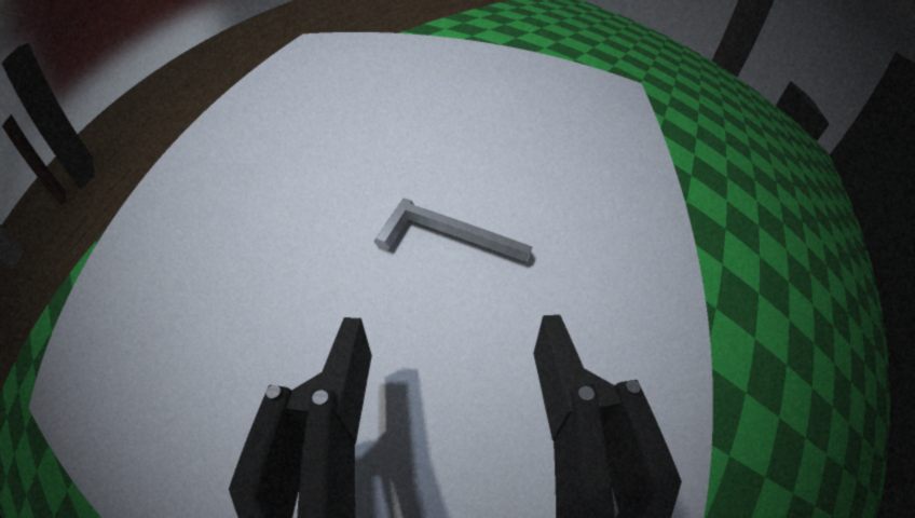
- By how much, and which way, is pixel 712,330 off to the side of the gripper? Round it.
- Just about 0.15 m to the right.
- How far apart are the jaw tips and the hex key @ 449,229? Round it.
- 0.07 m, roughly.
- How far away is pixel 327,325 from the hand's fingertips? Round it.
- 0.07 m from the fingertips.
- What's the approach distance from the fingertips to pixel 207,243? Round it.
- 0.07 m or so.
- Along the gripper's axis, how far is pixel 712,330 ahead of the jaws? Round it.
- 0.02 m more.
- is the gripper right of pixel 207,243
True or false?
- True
